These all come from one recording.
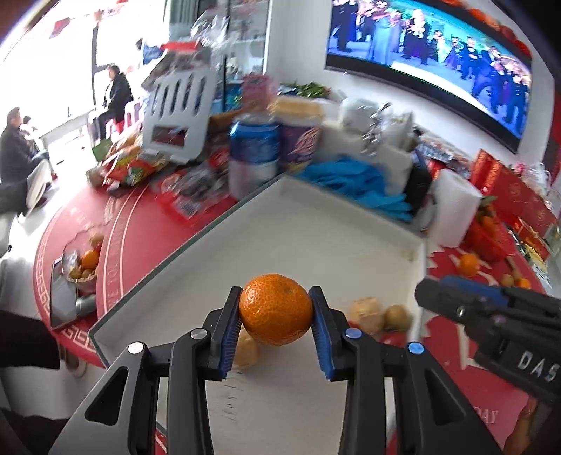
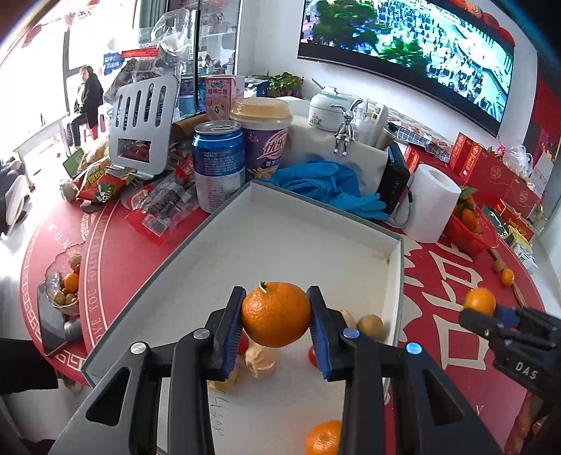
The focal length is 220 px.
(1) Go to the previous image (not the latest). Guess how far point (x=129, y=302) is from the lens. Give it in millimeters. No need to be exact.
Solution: 133 mm
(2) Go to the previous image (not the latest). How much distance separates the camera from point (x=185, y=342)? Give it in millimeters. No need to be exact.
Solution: 69 mm
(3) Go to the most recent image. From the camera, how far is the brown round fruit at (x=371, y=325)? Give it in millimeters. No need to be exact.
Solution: 160 mm
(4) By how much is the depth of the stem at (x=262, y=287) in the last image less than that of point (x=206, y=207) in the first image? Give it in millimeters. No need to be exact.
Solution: 168 mm
